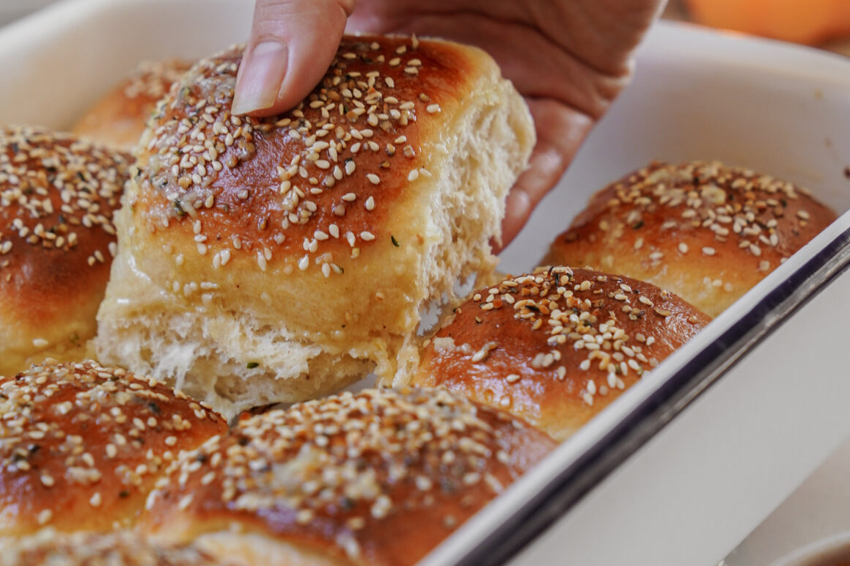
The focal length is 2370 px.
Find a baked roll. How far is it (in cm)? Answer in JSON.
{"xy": [309, 223], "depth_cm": 47.9}
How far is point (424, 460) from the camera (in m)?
0.430
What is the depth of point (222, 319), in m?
0.490
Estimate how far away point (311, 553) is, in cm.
41.9
